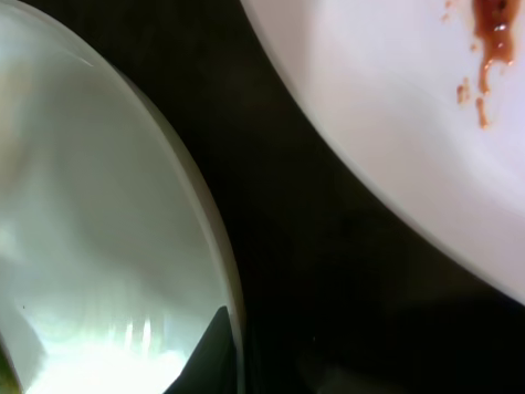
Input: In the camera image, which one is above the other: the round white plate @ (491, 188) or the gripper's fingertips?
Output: the round white plate @ (491, 188)
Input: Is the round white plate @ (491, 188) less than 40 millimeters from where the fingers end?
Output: nope
